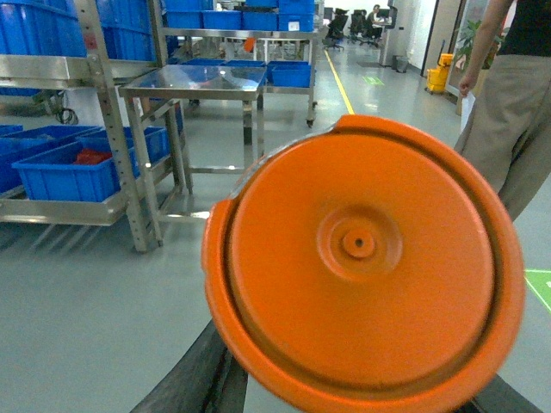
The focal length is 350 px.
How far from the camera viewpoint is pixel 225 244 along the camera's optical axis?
0.068 m

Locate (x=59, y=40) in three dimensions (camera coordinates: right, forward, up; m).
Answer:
(-0.775, 1.199, 0.612)

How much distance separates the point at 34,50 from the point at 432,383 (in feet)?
4.741

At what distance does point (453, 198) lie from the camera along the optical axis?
65 mm

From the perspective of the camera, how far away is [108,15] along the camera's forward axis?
1.481m

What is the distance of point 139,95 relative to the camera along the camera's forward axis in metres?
1.345

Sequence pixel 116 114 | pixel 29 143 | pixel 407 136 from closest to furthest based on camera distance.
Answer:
pixel 407 136 → pixel 116 114 → pixel 29 143

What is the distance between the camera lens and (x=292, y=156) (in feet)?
0.223

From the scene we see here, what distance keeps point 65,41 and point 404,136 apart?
153.5cm

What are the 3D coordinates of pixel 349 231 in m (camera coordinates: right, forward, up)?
(0.014, 0.069, -0.003)

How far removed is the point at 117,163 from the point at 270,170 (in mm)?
1530

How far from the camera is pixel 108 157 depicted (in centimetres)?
170.6

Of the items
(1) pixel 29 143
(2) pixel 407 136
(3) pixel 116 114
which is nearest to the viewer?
(2) pixel 407 136

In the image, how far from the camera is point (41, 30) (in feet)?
3.675

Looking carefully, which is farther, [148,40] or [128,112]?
[148,40]

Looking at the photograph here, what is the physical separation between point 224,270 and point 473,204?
4.9cm

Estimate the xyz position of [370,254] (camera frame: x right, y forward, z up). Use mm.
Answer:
(18, 69, -8)

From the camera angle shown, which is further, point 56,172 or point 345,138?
point 56,172

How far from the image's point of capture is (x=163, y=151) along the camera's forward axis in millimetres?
2146

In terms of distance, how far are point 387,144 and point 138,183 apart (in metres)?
1.739

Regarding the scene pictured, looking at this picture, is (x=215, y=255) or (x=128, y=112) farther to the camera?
(x=128, y=112)

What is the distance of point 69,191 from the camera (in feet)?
4.592
